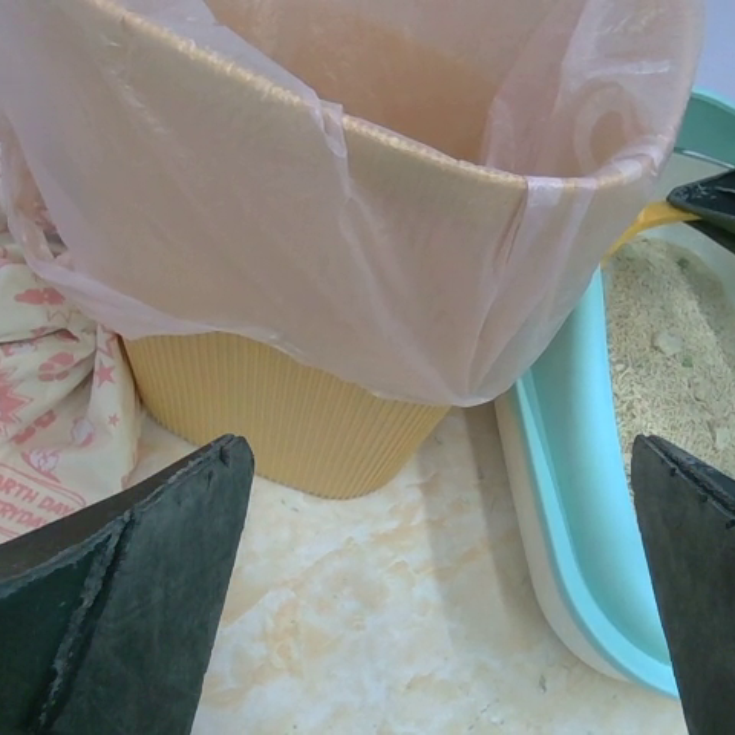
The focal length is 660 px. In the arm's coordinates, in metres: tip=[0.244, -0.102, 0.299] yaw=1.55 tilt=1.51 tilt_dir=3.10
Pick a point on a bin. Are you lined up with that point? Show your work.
Bin: pixel (285, 412)
Where the gripper would land, going straight down: (309, 693)
Offset right in the image ≈ -0.037 m
Offset up in the image ≈ 0.111 m
Image right, in the arm's axes = (cos(yaw), sin(yaw)) = (cos(1.55), sin(1.55)) = (0.021, 1.000)
Image up, in the arm's axes = (-sin(yaw), cos(yaw)) = (-1.000, 0.021)
Move = offset right × image right + offset up × image up = -0.037 × (0.021, 1.000) + 0.111 × (-1.000, 0.021) = (-0.112, -0.035) m
New position = tip + move = (0.244, -0.102) + (-0.112, -0.035) = (0.132, -0.137) m
Distance to move = √((-0.112)² + (-0.035)²) = 0.117 m
Lined up (within 0.02 m)? 0.117 ≥ 0.02, so no
